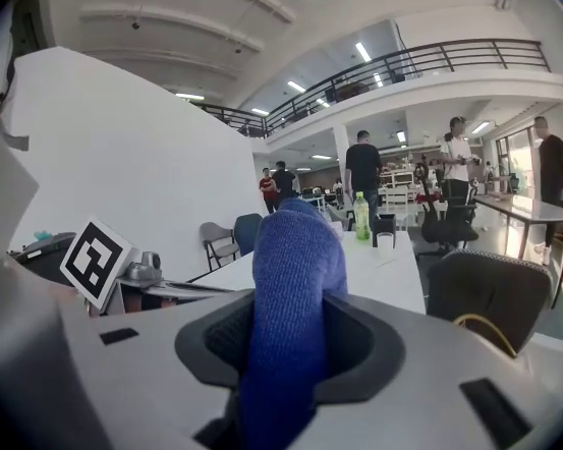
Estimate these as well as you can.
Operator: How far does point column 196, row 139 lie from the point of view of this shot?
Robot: 178.5 centimeters
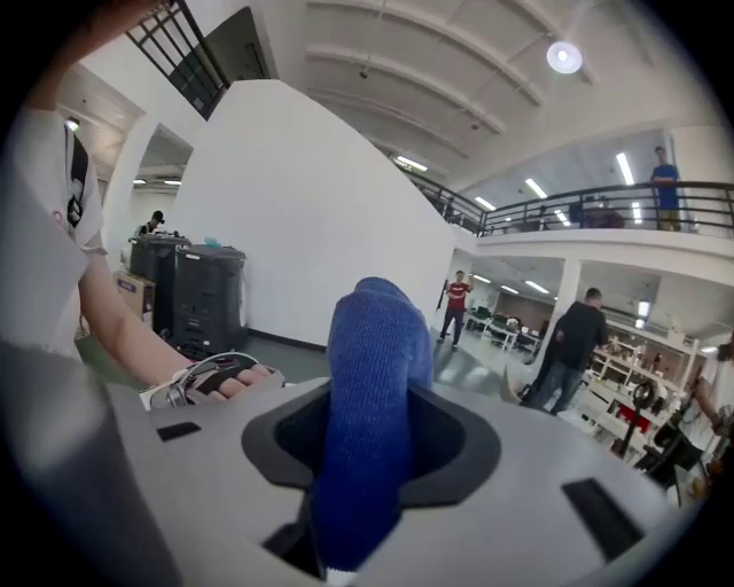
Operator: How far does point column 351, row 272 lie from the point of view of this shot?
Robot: 202.0 centimeters
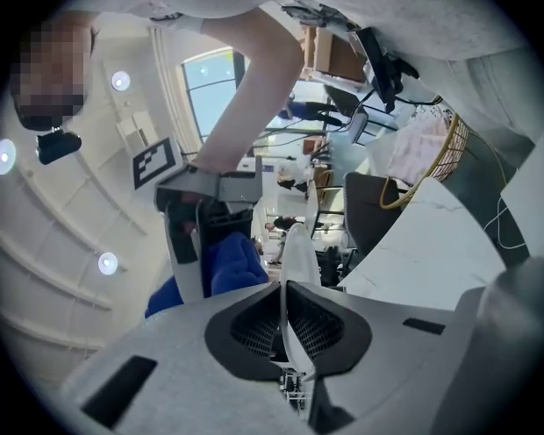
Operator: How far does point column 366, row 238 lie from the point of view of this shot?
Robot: 49.7 centimeters
